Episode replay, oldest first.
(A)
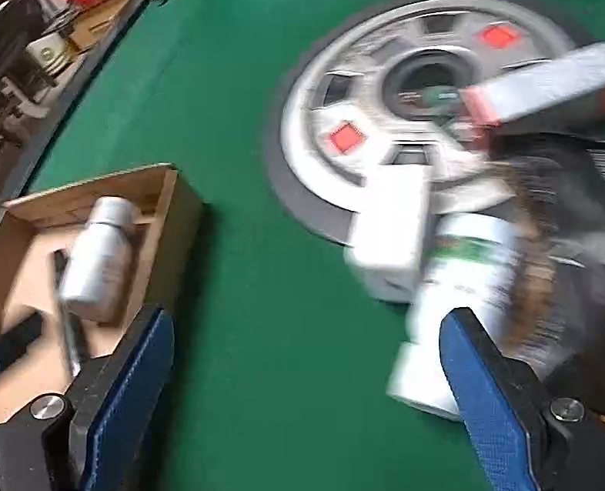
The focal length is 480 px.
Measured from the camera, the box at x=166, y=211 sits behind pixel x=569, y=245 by 10 centimetres.
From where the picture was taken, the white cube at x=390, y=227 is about 19 centimetres away.
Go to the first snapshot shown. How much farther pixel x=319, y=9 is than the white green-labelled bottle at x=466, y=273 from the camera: 20 centimetres.
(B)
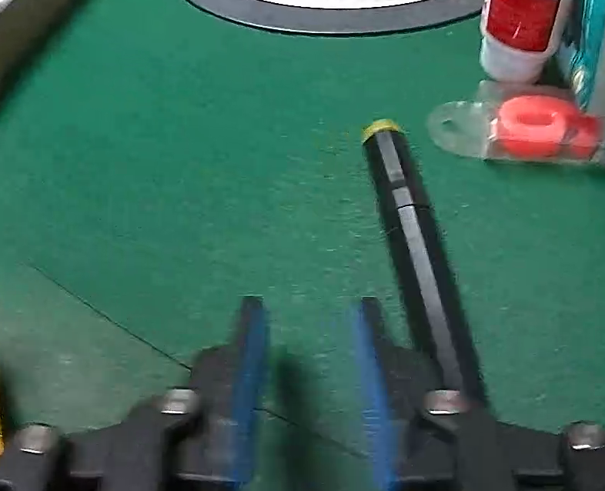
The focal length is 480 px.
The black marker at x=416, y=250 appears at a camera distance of 14 centimetres.
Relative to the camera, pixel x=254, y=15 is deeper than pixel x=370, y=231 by 5 centimetres.
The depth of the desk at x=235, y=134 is 18 centimetres.
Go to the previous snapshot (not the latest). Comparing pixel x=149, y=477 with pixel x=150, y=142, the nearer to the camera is pixel x=149, y=477.
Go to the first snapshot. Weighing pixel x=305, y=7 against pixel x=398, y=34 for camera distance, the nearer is pixel x=398, y=34.
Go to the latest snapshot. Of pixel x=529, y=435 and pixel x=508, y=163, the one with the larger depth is pixel x=508, y=163.
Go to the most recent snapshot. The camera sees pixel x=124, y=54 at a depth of 21 centimetres.
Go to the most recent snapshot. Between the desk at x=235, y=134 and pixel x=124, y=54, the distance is 9 centimetres.
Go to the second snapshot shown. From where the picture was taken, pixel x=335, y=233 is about 16 centimetres away.
